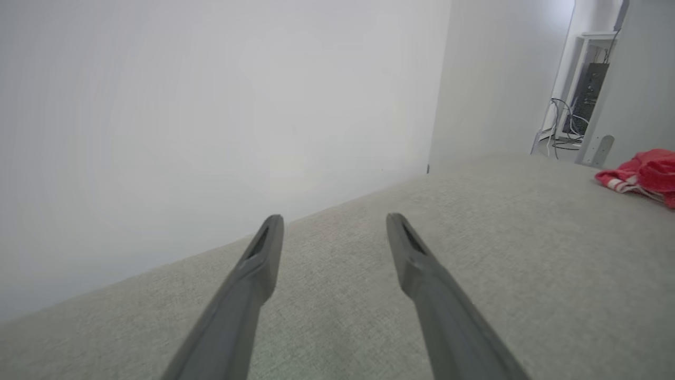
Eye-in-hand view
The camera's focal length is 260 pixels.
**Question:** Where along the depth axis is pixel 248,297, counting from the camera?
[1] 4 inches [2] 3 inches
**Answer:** [2] 3 inches

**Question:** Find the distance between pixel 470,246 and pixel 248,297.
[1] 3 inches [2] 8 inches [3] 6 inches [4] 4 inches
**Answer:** [2] 8 inches

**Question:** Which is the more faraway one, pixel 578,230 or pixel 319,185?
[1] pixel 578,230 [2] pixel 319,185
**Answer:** [2] pixel 319,185

